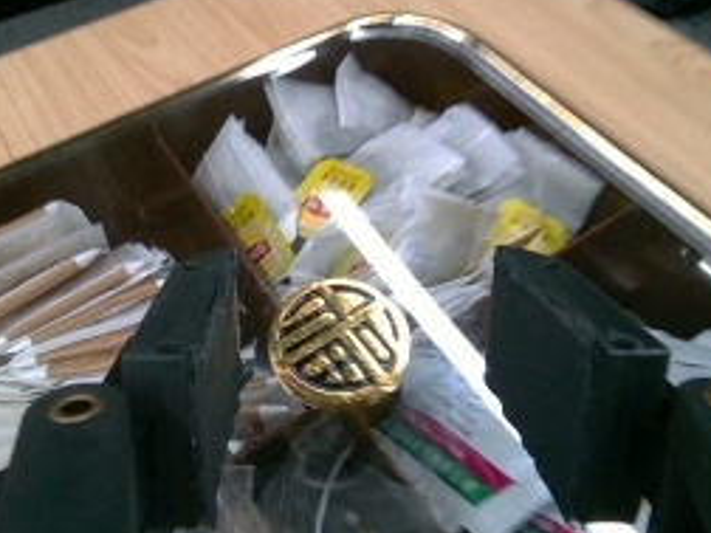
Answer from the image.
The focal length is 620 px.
Q1. Say the depth of the round gold knob at pixel (339, 342). Use inches.
A1. 6.0 inches.

Q2. Ranking point (633, 294) and point (424, 342) by distance from the camera, which comes out farther?
A2. Point (633, 294) is deeper.

Q3. Which is the more faraway one, point (543, 125) or point (308, 311)?
A3. Looks like point (543, 125).

Q4. point (588, 272) or point (385, 269) nearer to camera
A4. Pretty sure it's point (385, 269).

Q5. Point (706, 277) is how far from the camera? Use inches.
A5. Somewhere near 8.1 inches.

